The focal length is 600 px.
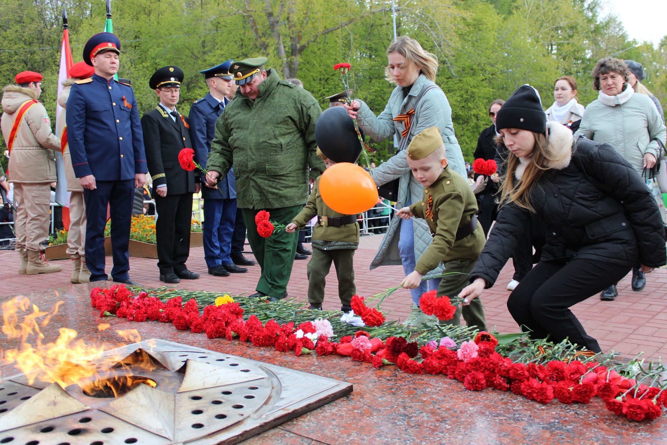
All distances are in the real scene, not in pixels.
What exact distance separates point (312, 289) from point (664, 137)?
3.93 metres

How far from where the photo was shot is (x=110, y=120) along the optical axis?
20.1 feet

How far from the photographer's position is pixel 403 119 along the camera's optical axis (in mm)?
4293

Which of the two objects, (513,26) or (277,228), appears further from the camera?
(513,26)

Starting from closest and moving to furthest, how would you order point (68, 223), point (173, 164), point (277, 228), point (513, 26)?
1. point (277, 228)
2. point (173, 164)
3. point (68, 223)
4. point (513, 26)

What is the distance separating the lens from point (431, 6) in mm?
26172

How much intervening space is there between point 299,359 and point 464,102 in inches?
1093

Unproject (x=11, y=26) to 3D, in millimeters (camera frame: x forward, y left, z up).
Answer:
(29453, 15797, 9635)

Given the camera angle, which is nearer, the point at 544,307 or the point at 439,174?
the point at 544,307

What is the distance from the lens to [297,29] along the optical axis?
2662 cm

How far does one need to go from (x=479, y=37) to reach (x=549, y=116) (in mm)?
25274

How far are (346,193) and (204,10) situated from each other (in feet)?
87.9

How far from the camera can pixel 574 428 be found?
2.08 meters

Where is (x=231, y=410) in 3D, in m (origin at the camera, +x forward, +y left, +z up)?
(2.21, 0.38, -0.69)

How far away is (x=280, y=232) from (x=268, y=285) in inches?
18.4

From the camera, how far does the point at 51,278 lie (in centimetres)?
726

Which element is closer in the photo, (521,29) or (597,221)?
(597,221)

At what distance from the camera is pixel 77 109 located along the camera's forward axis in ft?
19.5

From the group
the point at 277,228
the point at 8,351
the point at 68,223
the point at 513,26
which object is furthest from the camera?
the point at 513,26

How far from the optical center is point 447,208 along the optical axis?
138 inches

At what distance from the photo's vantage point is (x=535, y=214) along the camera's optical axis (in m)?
3.33

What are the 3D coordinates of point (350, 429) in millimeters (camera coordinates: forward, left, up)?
(2107, -58, -728)

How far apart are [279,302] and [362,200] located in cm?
131
